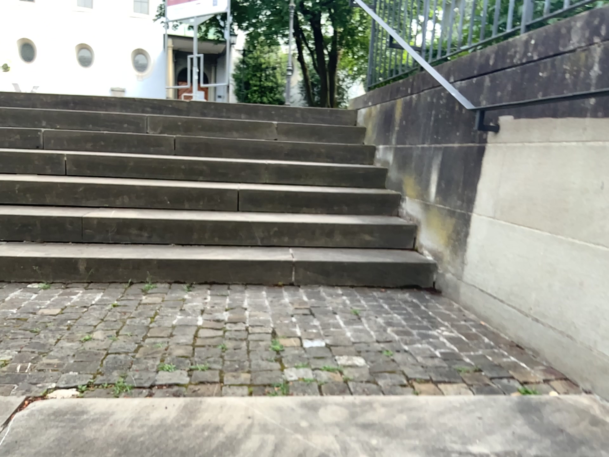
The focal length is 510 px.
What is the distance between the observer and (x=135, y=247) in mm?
2611

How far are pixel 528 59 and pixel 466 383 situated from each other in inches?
51.3

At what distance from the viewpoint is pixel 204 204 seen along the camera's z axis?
10.1 ft

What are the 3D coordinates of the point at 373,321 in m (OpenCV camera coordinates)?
(0.32, 0.40, 2.21)

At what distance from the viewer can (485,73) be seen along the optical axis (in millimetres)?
2383

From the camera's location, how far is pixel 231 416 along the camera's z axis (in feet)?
4.41

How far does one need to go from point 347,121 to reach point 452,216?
84.9 inches

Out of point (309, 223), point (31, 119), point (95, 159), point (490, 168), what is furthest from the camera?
point (31, 119)

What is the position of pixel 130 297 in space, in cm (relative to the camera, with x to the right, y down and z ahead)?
(-78, 32, 236)

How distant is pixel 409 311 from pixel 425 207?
76 centimetres

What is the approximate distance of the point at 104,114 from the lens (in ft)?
13.9

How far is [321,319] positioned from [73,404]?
3.58 ft

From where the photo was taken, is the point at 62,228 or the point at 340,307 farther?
the point at 62,228

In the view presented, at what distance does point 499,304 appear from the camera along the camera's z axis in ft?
6.78

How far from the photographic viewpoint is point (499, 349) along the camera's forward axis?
1.93m

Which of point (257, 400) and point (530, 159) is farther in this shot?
point (530, 159)

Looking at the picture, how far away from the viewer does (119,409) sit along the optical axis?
136 centimetres

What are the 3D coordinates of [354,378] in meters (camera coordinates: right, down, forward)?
(0.17, 0.48, 1.63)

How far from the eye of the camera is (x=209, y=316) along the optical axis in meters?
2.15

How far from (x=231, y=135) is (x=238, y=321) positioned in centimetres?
231

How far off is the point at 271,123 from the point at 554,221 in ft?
9.64

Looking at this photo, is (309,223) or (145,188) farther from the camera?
(145,188)

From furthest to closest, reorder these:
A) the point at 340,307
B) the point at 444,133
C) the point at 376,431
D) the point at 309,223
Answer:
the point at 309,223, the point at 444,133, the point at 340,307, the point at 376,431
